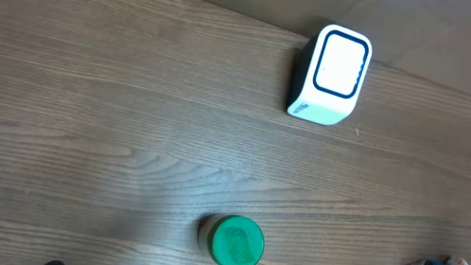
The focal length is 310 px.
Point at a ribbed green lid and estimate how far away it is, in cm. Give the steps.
Position in the image: (235, 238)
Endpoints: (208, 243), (264, 243)
Span in the image = 264 - 208 = 56 px
Real span ≈ 6.8 cm
Distance from the camera = focal length * real span / span in the image = 310 * 6.8 / 56 = 37.6 cm
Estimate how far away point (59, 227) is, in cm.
39.4
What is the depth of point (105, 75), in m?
0.430
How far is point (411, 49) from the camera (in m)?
0.509
